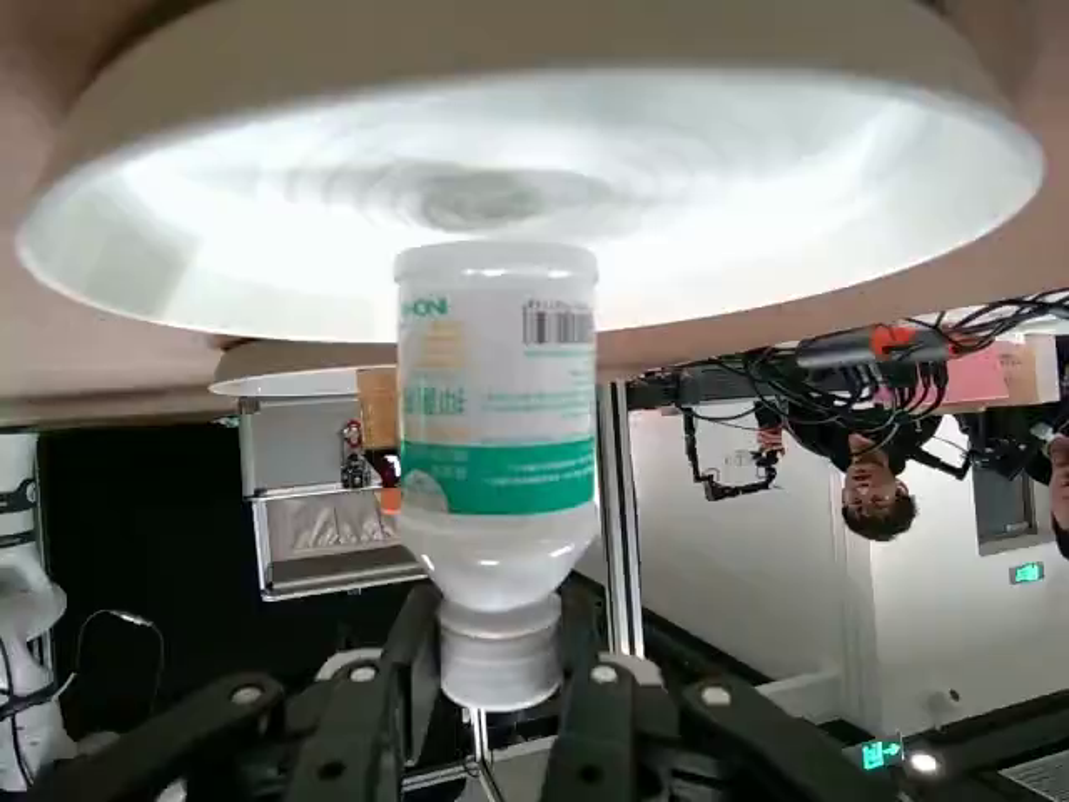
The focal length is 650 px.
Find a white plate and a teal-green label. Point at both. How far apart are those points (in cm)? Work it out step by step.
White plate: at (747, 154), depth ≈ 13.0 cm
Teal-green label: at (465, 480), depth ≈ 12.8 cm
Gap across the image ≈ 8.6 cm
Depth gap = 13.0 − 12.8 = 0.2 cm
Total distance = √(gap across the image² + depth gap²) = √(8.6² + 0.2²) = 8.6 cm
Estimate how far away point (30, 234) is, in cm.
9.9
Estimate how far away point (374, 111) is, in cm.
10.0
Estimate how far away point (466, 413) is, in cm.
12.7
